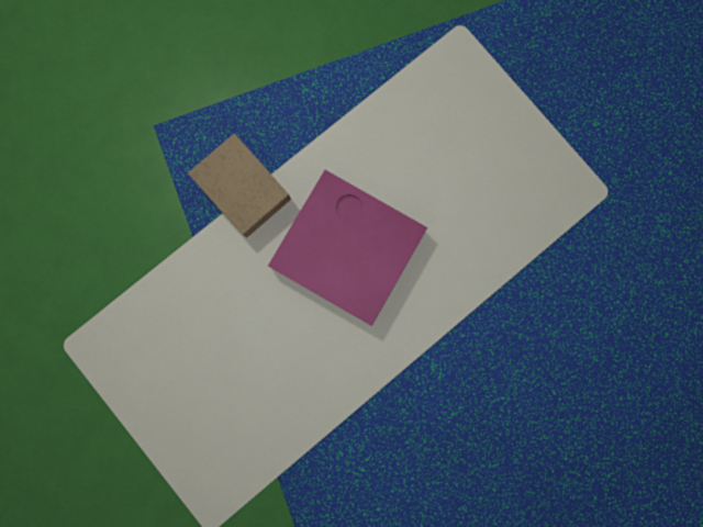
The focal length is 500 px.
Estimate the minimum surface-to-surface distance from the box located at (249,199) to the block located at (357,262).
0.020 m

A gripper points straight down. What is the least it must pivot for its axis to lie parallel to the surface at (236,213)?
90°

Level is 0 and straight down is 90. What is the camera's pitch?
85°

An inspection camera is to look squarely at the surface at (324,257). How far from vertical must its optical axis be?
0°

